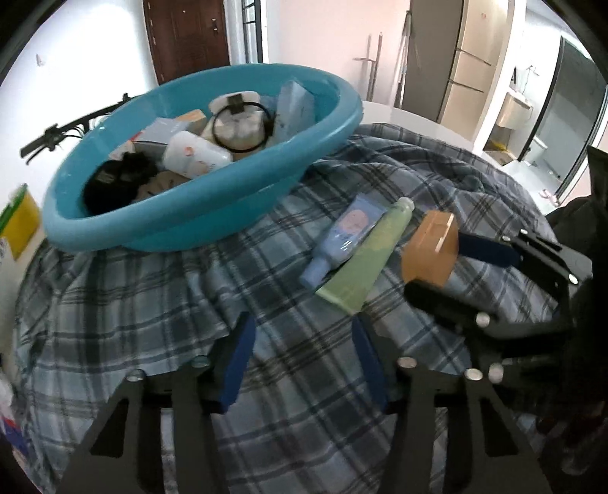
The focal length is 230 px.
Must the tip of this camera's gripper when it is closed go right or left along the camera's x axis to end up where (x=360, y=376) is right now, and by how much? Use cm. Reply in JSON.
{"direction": "right", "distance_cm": 3.8}

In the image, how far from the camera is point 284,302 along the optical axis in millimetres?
167

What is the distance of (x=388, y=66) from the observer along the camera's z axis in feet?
3.899

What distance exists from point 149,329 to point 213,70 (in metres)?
0.361

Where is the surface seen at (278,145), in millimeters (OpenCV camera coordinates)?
(-13, -57, 110)

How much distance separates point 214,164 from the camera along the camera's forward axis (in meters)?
0.181

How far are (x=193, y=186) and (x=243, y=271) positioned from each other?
9.5 cm

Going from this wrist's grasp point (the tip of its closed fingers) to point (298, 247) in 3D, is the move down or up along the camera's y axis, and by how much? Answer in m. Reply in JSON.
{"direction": "up", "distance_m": 0.042}

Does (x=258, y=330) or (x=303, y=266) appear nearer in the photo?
(x=258, y=330)

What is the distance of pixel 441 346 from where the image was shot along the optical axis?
0.477 feet

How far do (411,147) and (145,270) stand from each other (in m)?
0.331

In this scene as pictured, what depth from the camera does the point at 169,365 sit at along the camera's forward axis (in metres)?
0.136

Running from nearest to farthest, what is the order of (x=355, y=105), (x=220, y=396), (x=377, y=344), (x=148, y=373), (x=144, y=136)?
(x=220, y=396)
(x=377, y=344)
(x=148, y=373)
(x=355, y=105)
(x=144, y=136)

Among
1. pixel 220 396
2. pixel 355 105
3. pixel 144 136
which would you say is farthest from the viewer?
pixel 144 136

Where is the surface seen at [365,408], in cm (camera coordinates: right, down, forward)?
(4.0, 9.9, 12.4)

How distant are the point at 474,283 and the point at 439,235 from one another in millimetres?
96

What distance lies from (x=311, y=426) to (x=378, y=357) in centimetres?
8.2

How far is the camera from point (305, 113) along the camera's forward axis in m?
0.208

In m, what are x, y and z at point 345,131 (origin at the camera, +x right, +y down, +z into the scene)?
(0.026, -0.079, 0.130)

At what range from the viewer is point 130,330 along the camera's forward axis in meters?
0.145

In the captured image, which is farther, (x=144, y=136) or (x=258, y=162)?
(x=144, y=136)

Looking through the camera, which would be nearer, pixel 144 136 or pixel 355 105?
pixel 355 105

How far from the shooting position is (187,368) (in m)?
0.070

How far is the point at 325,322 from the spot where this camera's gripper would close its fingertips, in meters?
0.034

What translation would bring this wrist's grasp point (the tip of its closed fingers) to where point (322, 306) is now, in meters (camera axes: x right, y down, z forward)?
(0.014, 0.001, 0.035)

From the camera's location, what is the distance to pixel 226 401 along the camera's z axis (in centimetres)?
6.5
